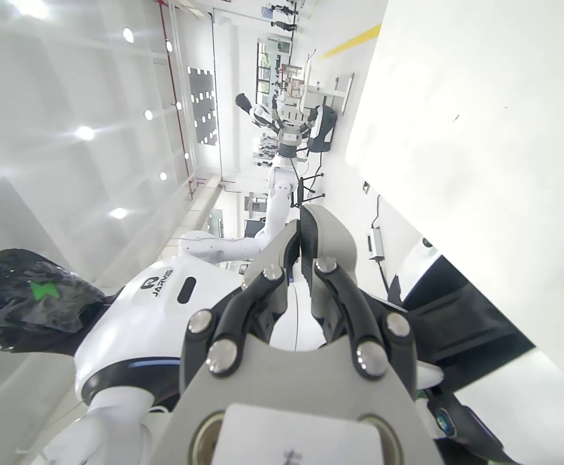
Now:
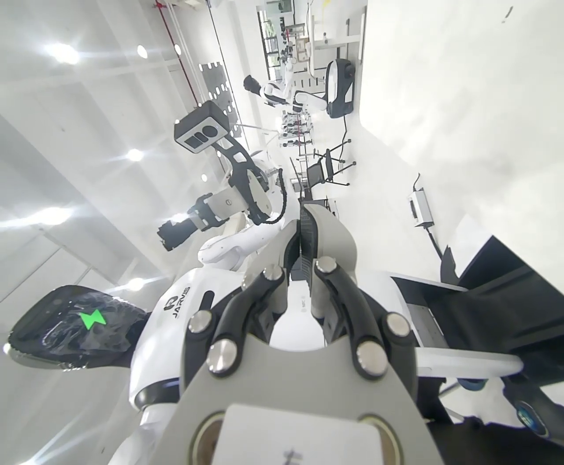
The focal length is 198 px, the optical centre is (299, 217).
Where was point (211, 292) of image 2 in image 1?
[193, 279]
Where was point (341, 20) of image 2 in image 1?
[332, 77]
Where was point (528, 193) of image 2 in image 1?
[462, 220]
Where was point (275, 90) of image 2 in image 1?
[265, 113]
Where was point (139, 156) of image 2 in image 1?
[90, 135]
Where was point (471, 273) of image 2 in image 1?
[414, 295]
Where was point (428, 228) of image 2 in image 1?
[379, 262]
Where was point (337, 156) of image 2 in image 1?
[308, 186]
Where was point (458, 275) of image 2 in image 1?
[402, 299]
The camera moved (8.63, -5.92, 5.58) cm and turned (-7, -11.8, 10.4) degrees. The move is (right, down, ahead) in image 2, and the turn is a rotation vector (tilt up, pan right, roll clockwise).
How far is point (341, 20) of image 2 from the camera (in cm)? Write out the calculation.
Match in image 1: (332, 77)
Lens distortion: small
With the camera's turn undone = (332, 77) rotated by (7, 11.8, -10.4) degrees = (349, 21)
Disparity in x = 349 − 341 = 8 px, too small to triangulate
Estimated depth ≈ 277.5 cm
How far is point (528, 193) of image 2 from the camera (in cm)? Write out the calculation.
Match in image 1: (462, 220)
Lens distortion: small
With the camera's turn undone = (462, 220) rotated by (7, 11.8, -10.4) degrees = (544, 152)
Disparity in y = 152 − 193 = -41 px
Pixels from centre = 152 − 217 = -65 px
Depth = (focal length × move down − pixels from centre × move ahead) ÷ disparity = (198 × (-5.92) − (-65) × 5.58) ÷ (-41) = (-1172.16 − (-362.7)) ÷ (-41) = -809.46 ÷ (-41) = 19.7 cm
